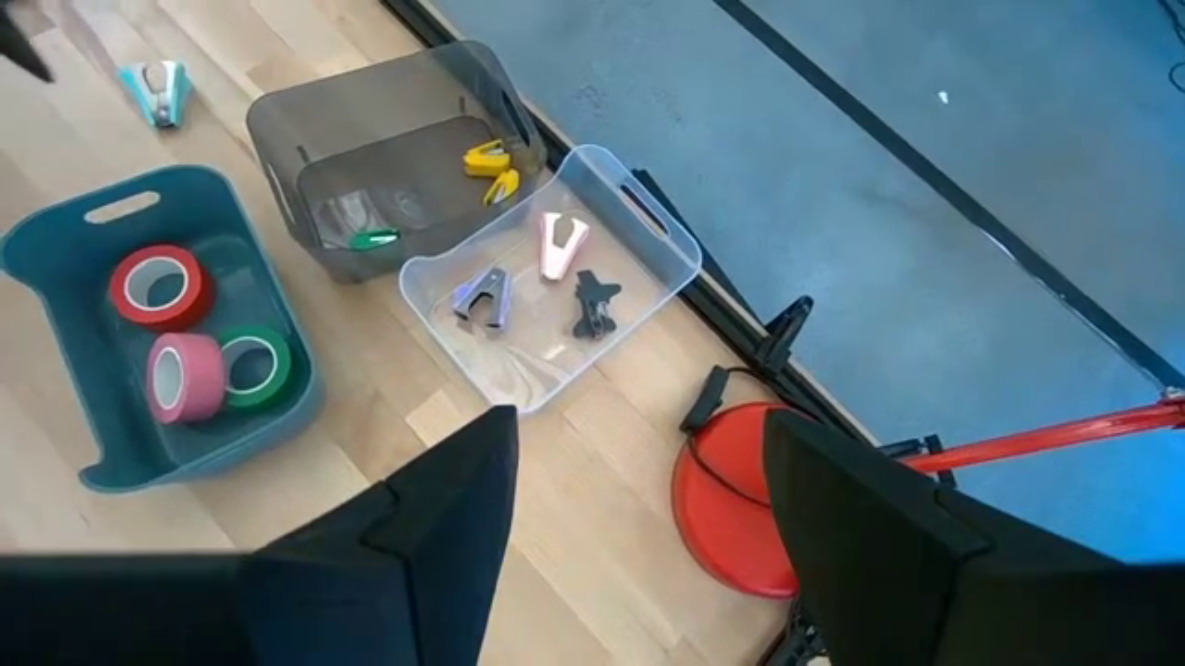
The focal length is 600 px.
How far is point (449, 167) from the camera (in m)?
0.54
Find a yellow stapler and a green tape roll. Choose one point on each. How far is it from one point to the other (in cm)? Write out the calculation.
Yellow stapler: pixel (487, 158), depth ≈ 52.8 cm
Green tape roll: pixel (252, 339), depth ≈ 43.8 cm
Offset in the image plane ≈ 22.3 cm
Depth offset = 52.8 − 43.8 = 9.0 cm
Total distance = √(offset in the image plane² + depth offset²) = √(22.3² + 9.0²) = 24.0 cm
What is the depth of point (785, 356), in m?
0.50
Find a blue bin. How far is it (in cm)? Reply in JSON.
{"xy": [63, 252], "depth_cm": 41.0}
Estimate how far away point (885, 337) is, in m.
1.54
